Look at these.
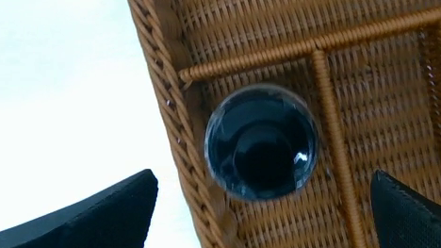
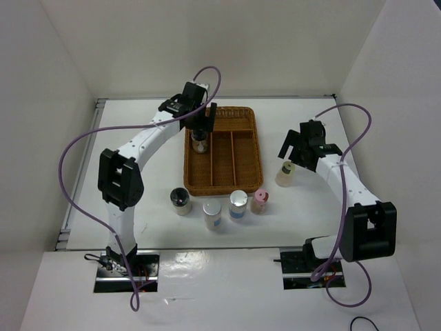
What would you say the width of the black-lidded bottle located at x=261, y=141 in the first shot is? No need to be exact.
2 inches
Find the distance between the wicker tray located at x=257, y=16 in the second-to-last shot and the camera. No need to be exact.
11 inches
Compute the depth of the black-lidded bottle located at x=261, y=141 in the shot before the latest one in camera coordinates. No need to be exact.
7 inches
